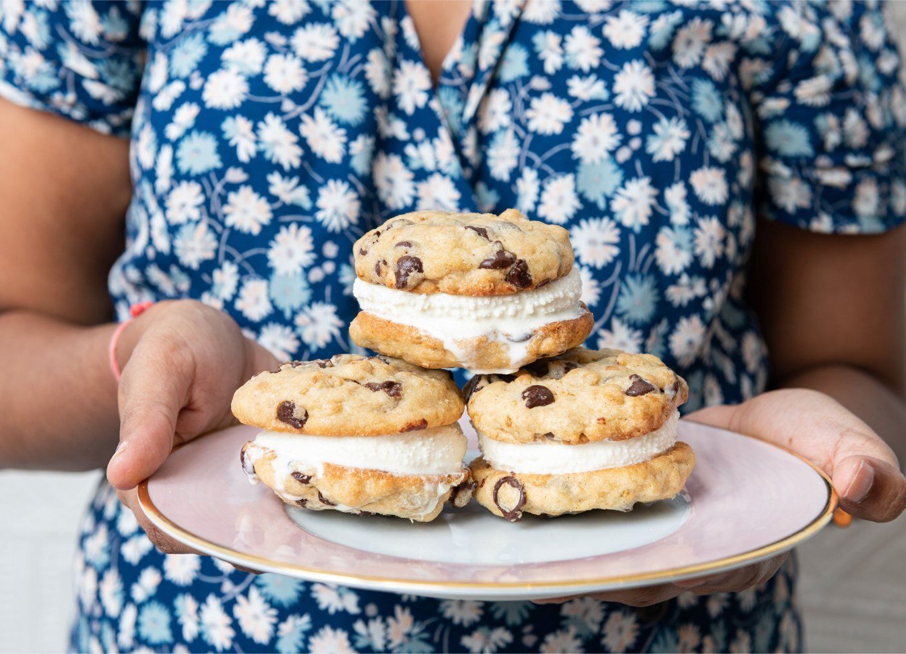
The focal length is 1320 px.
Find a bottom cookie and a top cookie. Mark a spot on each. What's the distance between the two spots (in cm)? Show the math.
Bottom cookie: at (581, 485), depth ≈ 42.9 cm
Top cookie: at (349, 398), depth ≈ 42.9 cm
Offset in the image plane ≈ 8.0 cm
Depth offset = 42.9 − 42.9 = 0.0 cm
Distance = √(offset in the image plane² + depth offset²) = √(8.0² + 0.0²) = 8.0 cm
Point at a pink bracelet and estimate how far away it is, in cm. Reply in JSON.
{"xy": [119, 331], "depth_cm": 52.8}
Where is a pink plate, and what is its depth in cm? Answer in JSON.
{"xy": [486, 545], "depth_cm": 41.2}
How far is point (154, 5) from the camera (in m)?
0.556
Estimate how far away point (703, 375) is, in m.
0.586
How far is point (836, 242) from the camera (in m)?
0.621
